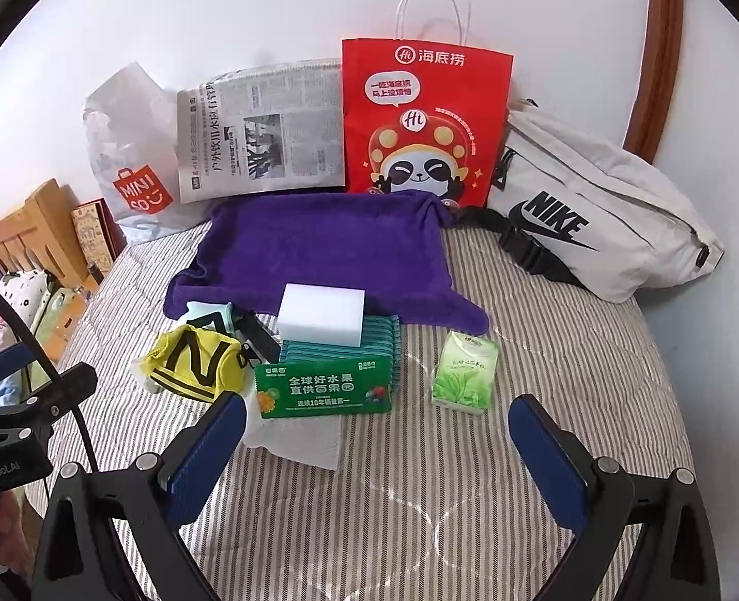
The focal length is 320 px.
**Question:** How far back from the lens is point (148, 388)? Answer in a sentence.
**Answer:** The distance between the lens and point (148, 388) is 0.288 m.

**Question:** Is the camera more than 0.75 m away from point (597, 317)? True or false?
**Answer:** False.

**Question:** Between point (148, 388) and point (141, 377), how far is it? Answer in a sentence.
**Answer:** The direct distance between point (141, 377) and point (148, 388) works out to 0.025 m.

**Question:** what is distance between point (622, 425) and point (575, 130)
Answer in a sentence.
**Answer:** The 3D distance between point (622, 425) and point (575, 130) comes to 0.384 m.

**Question:** Distance of point (109, 364) from the lens? Answer in a sentence.
**Answer:** From the viewpoint of this photo, point (109, 364) is 0.315 m away.

**Question:** Which is closer to the camera if you compare point (622, 425) and point (575, 130)? Answer in a sentence.
**Answer:** From the camera's viewpoint, the closer of point (622, 425) and point (575, 130) is point (622, 425).

**Question:** Is point (141, 377) less than 0.6 m away from where the picture was taken? True or false?
**Answer:** True.

**Question:** What's the camera depth reading for point (632, 372)? Answer in a sentence.
**Answer:** The scene depth at point (632, 372) is 0.293 m.

